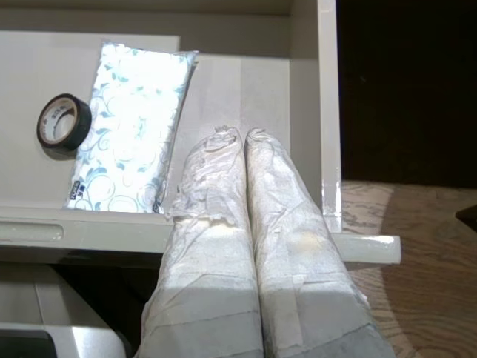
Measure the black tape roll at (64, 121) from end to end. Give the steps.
Actual size ≈ 6.1 cm
Opposite edges: (51, 149), (76, 98)
Apparent size = sqrt((76 - 51)^2 + (149 - 98)^2) = 57 px
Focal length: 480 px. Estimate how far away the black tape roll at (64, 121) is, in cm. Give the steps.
Depth = focal length * actual size / apparent size = 480 * 6.1 / 57 = 51.4 cm
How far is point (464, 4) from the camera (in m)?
1.016
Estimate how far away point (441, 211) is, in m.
0.899
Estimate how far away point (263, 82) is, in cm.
55.4
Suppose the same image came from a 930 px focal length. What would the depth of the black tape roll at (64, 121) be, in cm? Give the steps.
Depth = focal length * actual size / apparent size = 930 * 6.1 / 57 = 99.5 cm
